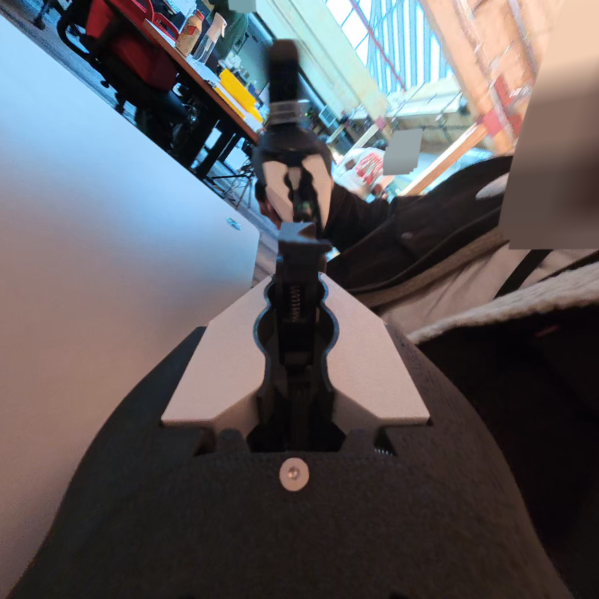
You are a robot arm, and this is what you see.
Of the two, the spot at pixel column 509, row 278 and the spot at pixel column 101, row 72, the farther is the spot at pixel column 101, row 72.
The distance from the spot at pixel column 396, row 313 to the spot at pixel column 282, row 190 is 8.9 inches.
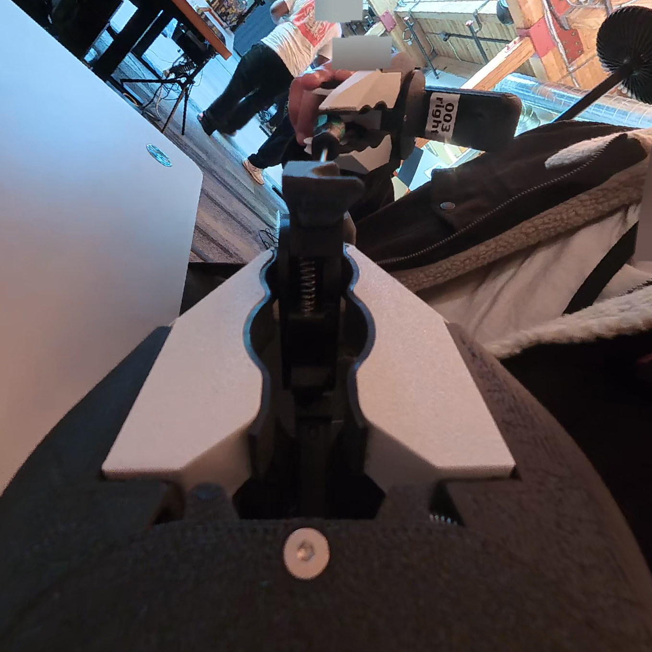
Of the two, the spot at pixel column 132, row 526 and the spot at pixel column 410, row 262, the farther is the spot at pixel column 410, row 262.
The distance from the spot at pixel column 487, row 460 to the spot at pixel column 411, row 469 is 0.5 inches.
